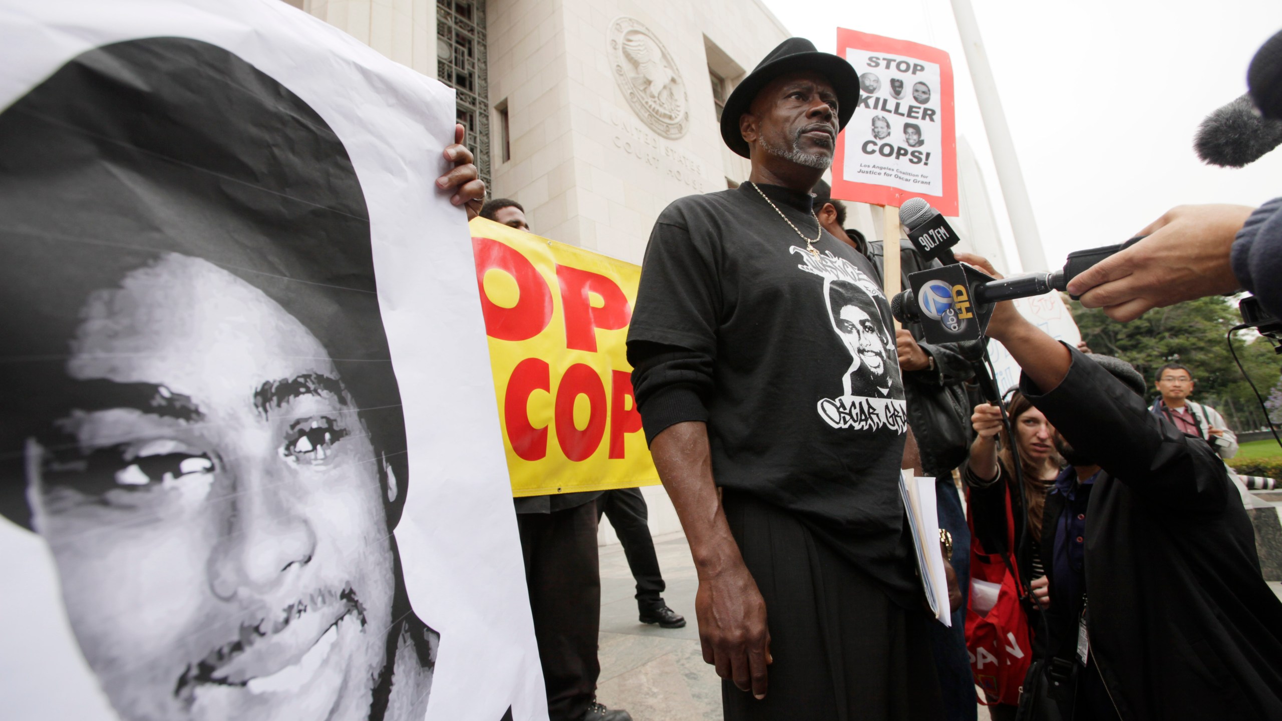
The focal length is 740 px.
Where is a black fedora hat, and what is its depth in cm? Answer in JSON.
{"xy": [788, 64], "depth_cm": 124.4}
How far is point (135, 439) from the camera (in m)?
0.653
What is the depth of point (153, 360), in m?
0.676
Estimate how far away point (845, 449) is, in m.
0.973
